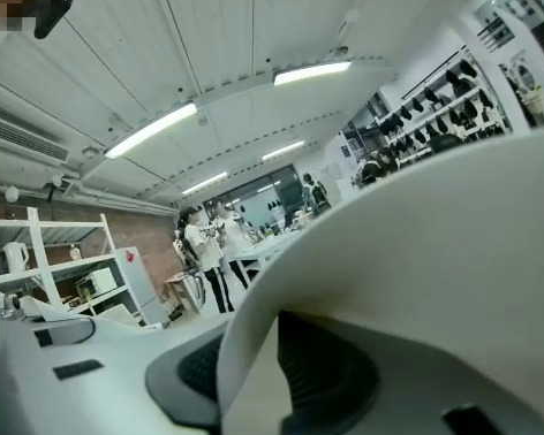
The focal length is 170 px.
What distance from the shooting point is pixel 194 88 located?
1.771 m

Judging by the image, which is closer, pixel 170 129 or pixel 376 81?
pixel 170 129

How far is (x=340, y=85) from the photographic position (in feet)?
9.550

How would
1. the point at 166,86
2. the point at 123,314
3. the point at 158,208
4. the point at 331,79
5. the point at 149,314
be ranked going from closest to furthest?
the point at 123,314 < the point at 166,86 < the point at 149,314 < the point at 331,79 < the point at 158,208

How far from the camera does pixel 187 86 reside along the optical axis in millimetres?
1696

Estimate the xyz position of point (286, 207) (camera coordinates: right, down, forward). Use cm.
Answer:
(40.6, -27.8, 486.5)

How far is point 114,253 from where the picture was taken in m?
1.656

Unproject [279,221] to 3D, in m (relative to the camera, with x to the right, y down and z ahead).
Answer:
(0.208, 0.111, 4.802)

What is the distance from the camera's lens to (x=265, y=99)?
2.634m

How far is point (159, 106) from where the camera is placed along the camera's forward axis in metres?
1.744

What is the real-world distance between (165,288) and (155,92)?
3.682 metres

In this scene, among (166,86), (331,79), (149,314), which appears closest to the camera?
(166,86)

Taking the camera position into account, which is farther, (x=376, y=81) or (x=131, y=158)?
(x=376, y=81)

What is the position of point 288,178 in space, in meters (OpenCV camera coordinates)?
(0.486, -1.122, 4.971)

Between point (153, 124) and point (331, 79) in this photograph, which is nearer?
point (153, 124)

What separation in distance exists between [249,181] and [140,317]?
409.2cm

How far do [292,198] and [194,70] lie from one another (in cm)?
385.5

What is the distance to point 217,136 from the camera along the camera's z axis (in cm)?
309.3

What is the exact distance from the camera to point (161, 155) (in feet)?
9.023

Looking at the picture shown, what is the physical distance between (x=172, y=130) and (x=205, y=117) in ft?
1.826

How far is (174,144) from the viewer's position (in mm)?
2650

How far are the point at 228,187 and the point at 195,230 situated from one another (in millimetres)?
3222

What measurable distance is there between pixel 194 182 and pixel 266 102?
2.585 metres
